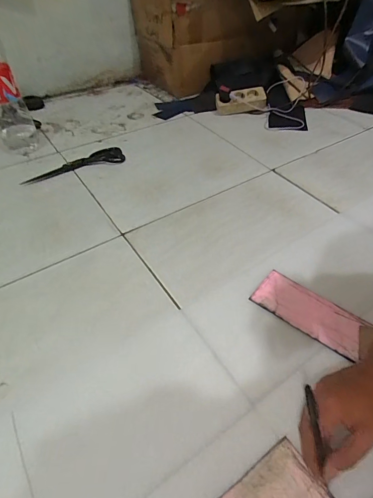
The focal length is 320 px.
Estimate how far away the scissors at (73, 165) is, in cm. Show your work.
Edge pixels: (22, 182), (126, 159)
Physical size across the view ≈ 25.8 cm
Size in pixels = √((126 - 22)² + (182 - 159)²) = 107 px
Distance = focal length × physical size / size in pixels = 320 × 25.8 / 107 = 77.2 cm
